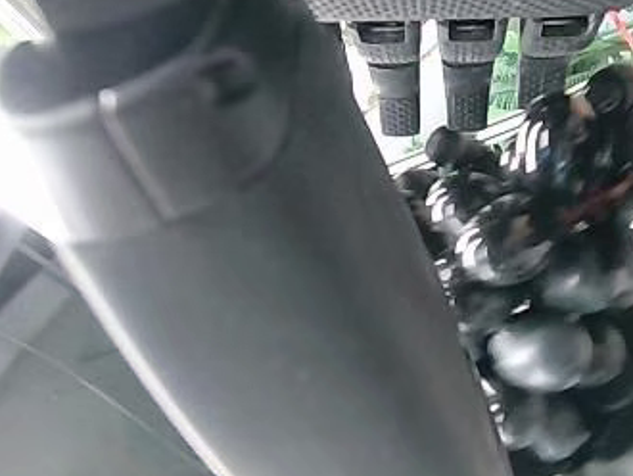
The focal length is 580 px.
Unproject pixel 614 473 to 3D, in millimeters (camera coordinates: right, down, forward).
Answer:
(110, 87, 208)

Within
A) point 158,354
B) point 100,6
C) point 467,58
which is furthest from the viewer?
point 467,58

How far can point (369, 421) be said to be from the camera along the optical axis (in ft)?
0.277

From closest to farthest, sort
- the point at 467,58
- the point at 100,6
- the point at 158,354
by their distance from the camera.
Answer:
the point at 100,6, the point at 158,354, the point at 467,58

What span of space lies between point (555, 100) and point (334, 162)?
0.100 m

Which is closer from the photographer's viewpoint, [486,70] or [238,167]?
[238,167]

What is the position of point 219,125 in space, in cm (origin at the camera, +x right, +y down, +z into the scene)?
(-1.0, -1.2, 6.3)

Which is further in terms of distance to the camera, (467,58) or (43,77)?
(467,58)

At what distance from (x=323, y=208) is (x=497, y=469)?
6.9 cm

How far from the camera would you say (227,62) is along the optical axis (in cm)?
6.0

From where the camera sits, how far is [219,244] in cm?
7.1

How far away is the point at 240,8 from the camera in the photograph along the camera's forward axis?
6.0 cm

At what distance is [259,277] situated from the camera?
0.073 metres

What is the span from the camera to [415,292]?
0.282ft

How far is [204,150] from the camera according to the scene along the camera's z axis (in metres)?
0.064

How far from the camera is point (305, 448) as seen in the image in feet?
0.285

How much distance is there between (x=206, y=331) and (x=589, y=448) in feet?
0.612

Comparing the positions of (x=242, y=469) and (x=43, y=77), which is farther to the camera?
(x=242, y=469)

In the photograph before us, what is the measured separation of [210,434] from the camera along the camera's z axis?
0.291 ft

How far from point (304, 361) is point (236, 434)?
1.7 centimetres

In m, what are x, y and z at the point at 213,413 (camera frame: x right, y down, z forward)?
(-0.014, 0.024, 0.086)

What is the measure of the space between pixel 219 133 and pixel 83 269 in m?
0.029
